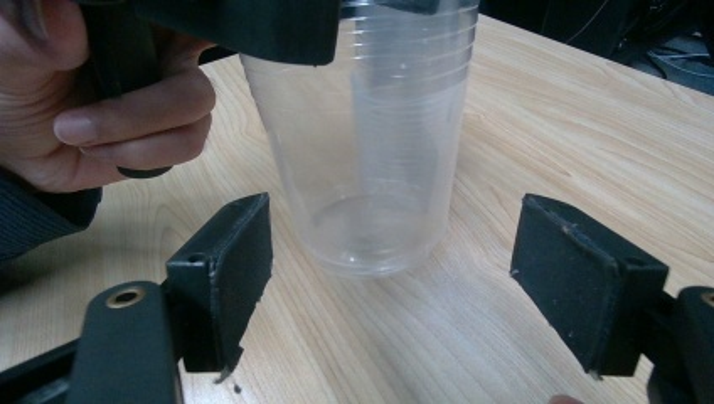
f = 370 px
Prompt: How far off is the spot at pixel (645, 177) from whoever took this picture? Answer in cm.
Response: roughly 27.2 cm

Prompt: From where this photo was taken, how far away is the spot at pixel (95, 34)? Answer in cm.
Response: roughly 12.1 cm

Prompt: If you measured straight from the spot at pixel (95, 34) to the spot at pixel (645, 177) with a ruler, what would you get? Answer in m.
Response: roughly 0.342 m

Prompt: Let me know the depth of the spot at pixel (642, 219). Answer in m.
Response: roughly 0.245 m

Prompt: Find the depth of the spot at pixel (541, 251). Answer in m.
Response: roughly 0.089 m

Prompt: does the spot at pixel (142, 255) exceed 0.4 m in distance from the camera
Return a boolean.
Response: false

